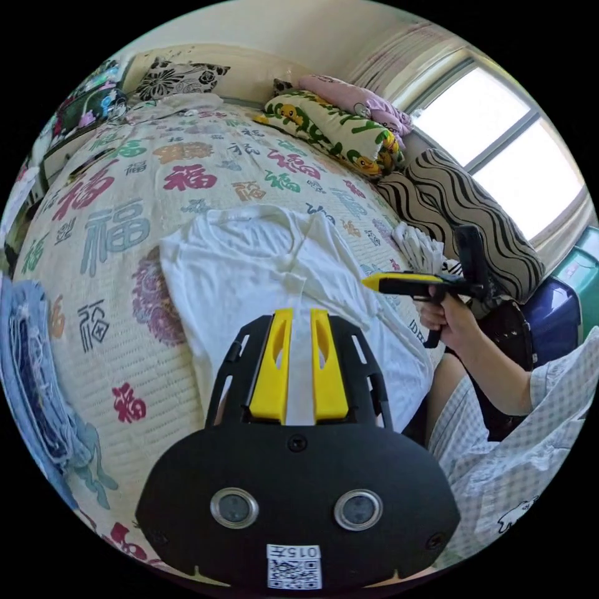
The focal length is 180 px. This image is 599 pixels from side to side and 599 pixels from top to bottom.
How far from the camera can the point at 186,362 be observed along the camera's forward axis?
0.217m

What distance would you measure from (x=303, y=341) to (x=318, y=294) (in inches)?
4.48

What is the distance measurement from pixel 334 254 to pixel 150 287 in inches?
16.71

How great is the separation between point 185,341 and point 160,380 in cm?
7.2

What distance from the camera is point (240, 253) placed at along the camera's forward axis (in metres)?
0.332

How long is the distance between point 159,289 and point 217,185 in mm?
337

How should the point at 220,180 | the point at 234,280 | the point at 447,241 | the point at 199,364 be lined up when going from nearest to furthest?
the point at 199,364, the point at 234,280, the point at 220,180, the point at 447,241

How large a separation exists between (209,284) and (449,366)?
81.8 cm

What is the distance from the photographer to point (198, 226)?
30.2 cm

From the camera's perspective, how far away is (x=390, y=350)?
0.410 metres

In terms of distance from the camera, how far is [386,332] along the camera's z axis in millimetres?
427

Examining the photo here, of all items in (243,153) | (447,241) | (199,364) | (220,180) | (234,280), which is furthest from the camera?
(447,241)

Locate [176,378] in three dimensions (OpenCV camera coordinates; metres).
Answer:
(-0.185, 0.107, 0.201)

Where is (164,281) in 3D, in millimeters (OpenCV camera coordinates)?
(-236, -40, 240)

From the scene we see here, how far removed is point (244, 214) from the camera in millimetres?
358

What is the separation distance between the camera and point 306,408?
261 millimetres

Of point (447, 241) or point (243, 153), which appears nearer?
point (243, 153)

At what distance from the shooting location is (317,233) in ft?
1.519

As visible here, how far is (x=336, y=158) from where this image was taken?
1011mm

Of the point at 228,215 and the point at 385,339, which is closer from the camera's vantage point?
the point at 228,215

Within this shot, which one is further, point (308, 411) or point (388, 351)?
point (388, 351)

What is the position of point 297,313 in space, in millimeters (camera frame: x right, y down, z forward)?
(-11, 17, 332)

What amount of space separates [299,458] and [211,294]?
286mm
